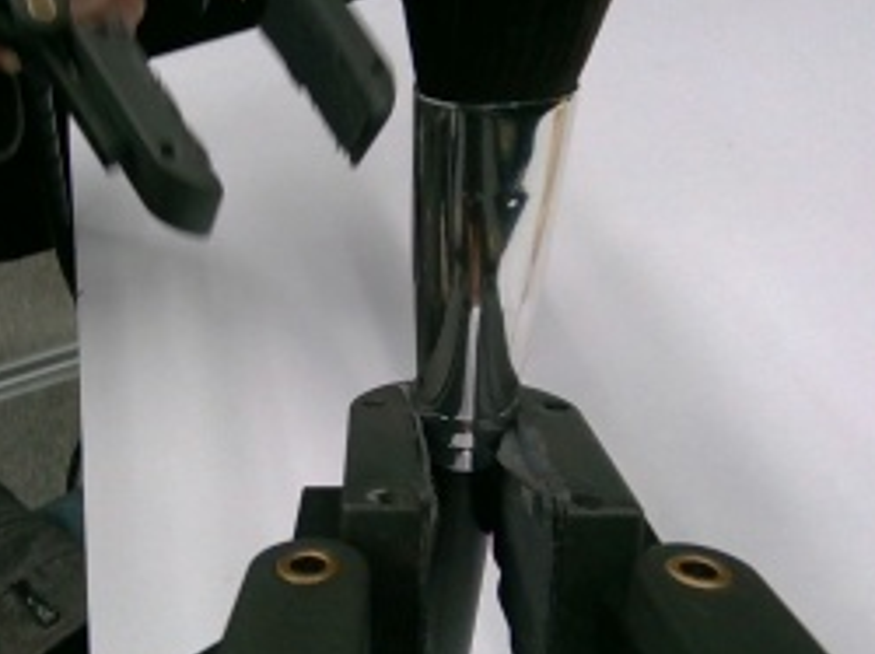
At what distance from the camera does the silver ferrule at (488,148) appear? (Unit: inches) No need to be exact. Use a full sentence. The depth of the silver ferrule at (488,148) is 3 in.
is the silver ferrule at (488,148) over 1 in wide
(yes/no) no
